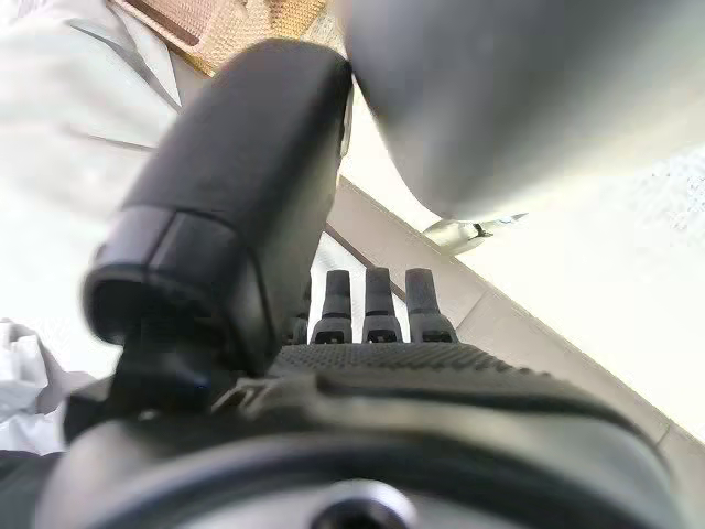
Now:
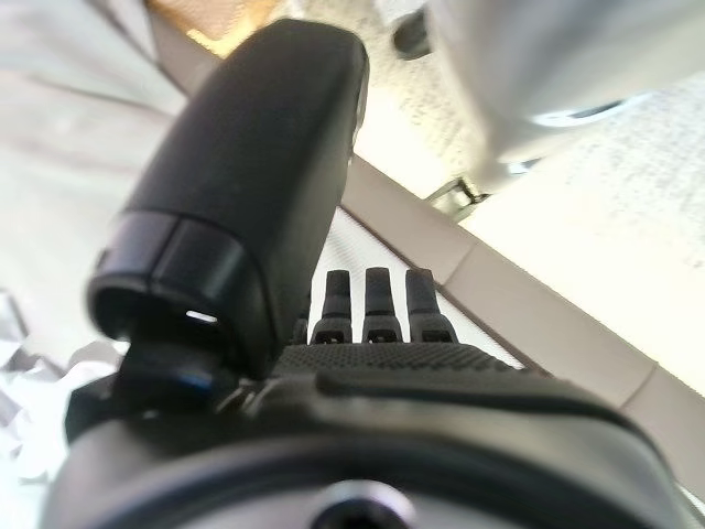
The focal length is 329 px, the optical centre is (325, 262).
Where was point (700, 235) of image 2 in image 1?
out of view
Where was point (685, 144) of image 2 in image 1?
out of view
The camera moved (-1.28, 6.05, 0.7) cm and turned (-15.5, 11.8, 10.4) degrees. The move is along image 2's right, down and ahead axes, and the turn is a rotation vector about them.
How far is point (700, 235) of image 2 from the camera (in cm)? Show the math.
Match in image 1: out of view, so can't triangulate
Depth by eye ≈ 49.0 cm
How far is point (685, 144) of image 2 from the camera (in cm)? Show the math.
Match in image 1: out of view, so can't triangulate
Depth by eye ≈ 47.9 cm
